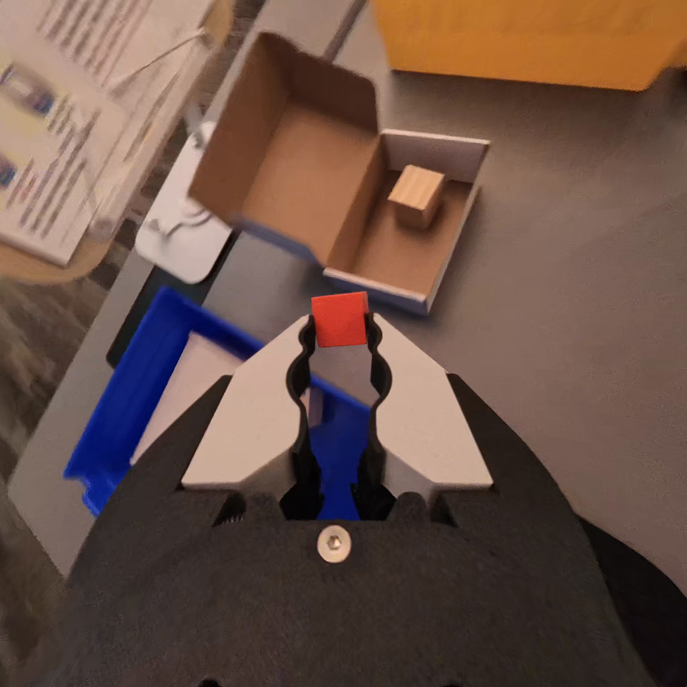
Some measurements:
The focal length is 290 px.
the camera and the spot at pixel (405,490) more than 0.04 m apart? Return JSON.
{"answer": true}
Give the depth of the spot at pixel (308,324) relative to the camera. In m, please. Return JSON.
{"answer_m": 0.123}
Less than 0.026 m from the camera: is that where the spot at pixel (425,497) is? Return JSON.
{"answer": false}
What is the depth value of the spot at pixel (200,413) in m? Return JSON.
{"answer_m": 0.081}
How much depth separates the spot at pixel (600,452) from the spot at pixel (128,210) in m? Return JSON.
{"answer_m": 0.038}
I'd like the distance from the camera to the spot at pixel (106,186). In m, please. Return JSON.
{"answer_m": 0.261}
